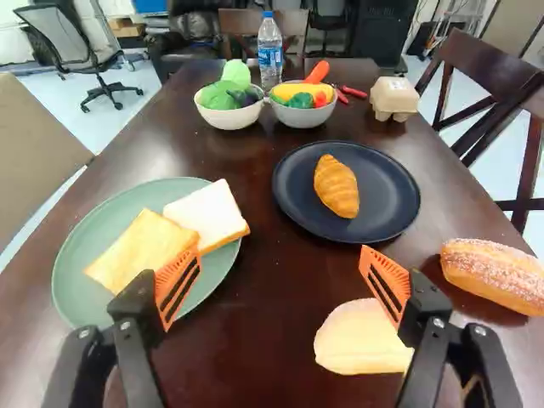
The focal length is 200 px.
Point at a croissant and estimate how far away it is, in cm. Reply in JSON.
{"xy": [338, 185], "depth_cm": 32.3}
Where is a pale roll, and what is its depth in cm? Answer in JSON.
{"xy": [362, 342], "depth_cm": 17.2}
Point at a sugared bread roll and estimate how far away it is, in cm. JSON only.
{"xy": [497, 276], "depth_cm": 22.0}
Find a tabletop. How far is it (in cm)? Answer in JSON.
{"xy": [272, 341], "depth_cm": 22.6}
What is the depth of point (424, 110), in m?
2.057
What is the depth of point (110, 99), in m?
2.397
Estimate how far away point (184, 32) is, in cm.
205.8
